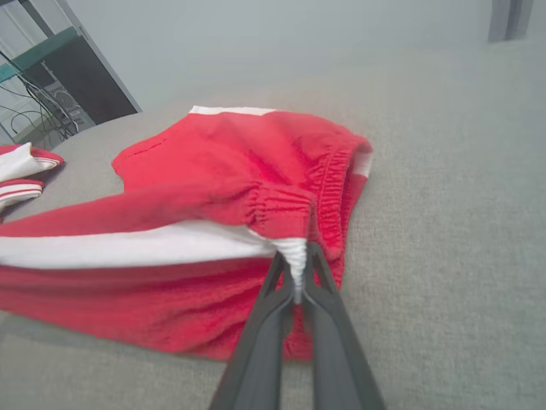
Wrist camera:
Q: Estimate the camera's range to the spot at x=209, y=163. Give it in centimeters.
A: 27
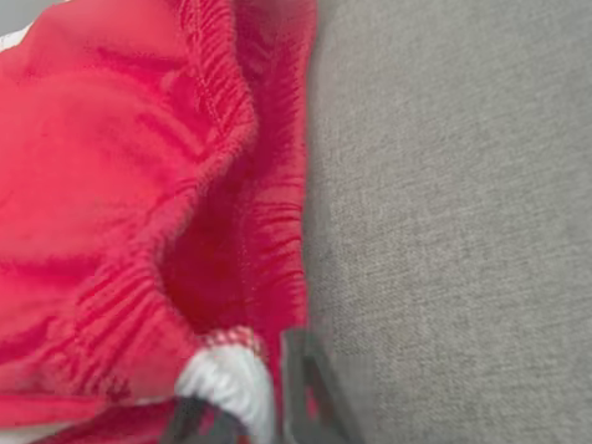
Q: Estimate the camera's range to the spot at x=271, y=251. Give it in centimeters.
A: 17
